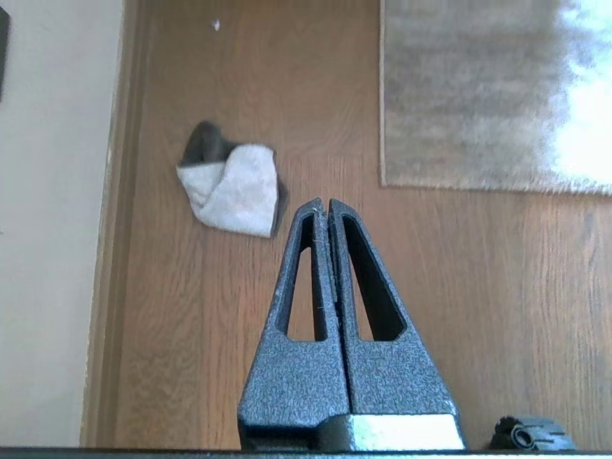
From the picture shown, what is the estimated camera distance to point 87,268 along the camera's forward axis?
1.745 ft

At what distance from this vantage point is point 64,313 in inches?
18.88

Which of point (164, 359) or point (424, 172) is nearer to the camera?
point (164, 359)

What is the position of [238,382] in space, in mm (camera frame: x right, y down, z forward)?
(-102, 230, 616)

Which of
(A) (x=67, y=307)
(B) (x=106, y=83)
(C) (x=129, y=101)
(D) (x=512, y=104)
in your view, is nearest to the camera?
(A) (x=67, y=307)

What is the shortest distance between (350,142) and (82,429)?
56.6 centimetres

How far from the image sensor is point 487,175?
0.68 m

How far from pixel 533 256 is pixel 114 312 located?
2.126 ft

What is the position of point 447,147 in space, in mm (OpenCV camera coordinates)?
(229, -132, 686)

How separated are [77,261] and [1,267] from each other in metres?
0.14

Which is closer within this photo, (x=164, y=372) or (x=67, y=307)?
(x=67, y=307)

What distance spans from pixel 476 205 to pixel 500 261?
97 millimetres

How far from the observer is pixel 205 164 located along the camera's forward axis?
635 mm

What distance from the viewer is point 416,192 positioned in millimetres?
679

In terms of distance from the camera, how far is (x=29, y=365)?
0.42 meters

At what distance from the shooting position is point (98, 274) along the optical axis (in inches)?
21.83

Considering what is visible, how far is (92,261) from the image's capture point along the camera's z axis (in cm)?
54.3

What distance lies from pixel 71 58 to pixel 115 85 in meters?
0.13

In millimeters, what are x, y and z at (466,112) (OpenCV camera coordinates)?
(263, -192, 695)

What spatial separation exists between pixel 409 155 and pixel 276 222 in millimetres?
241

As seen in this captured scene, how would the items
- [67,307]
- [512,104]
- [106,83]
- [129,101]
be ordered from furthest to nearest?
1. [512,104]
2. [129,101]
3. [106,83]
4. [67,307]

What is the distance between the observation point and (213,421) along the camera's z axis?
60.6cm

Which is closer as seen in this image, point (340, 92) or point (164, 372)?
point (164, 372)
